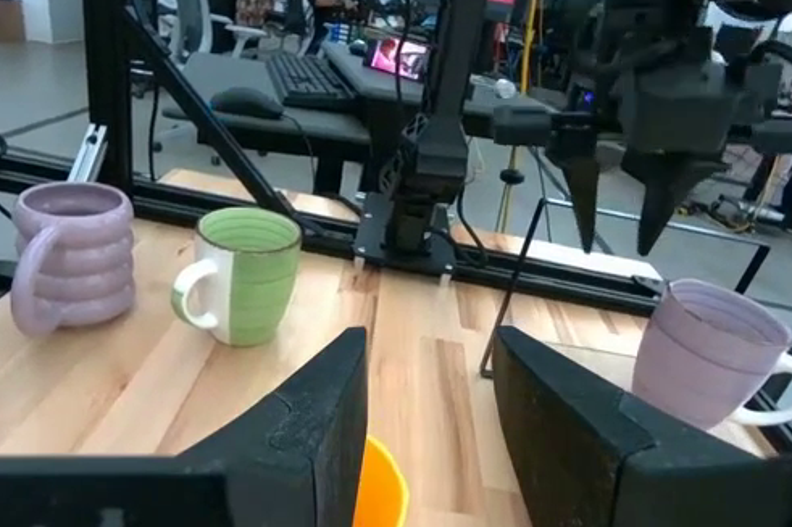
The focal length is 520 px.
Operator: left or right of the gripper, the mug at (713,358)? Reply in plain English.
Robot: Should be right.
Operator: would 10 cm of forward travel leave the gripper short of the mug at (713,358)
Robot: Yes.
